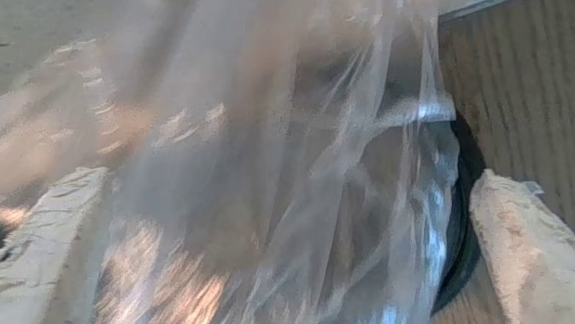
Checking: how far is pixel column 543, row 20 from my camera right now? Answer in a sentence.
Pixel column 543, row 20 is at a depth of 379 millimetres.
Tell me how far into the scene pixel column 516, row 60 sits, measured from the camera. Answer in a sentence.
The estimated depth of pixel column 516, row 60 from the camera is 390 millimetres.
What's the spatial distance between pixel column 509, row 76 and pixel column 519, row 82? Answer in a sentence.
distance from pixel column 509, row 76 to pixel column 519, row 82 is roughly 7 millimetres
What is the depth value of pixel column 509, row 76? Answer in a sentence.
Looking through the camera, pixel column 509, row 76 is about 392 millimetres away.
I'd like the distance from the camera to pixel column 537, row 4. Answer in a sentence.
The z-distance from the camera to pixel column 537, row 4 is 379 millimetres.
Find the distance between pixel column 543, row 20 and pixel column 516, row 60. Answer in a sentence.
Going straight from pixel column 543, row 20 to pixel column 516, row 60 covers 28 millimetres.
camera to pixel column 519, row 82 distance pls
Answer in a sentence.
From the lens, pixel column 519, row 82 is about 390 millimetres away.
